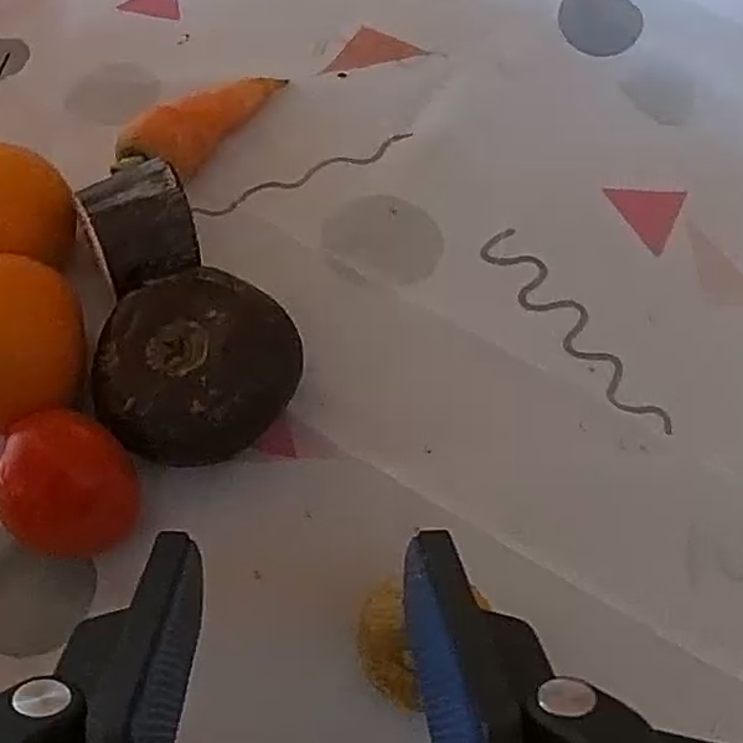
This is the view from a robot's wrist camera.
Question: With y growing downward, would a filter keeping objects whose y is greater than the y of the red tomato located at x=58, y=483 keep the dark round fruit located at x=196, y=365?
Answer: No

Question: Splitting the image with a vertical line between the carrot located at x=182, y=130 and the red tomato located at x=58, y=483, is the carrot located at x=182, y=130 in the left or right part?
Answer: Right

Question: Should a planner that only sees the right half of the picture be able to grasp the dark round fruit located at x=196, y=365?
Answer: No

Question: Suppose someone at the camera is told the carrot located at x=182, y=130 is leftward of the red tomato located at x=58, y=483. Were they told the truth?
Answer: No

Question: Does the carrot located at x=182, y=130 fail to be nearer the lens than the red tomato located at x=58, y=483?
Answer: Yes

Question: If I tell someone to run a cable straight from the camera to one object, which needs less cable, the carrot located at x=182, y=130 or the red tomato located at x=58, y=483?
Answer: The red tomato

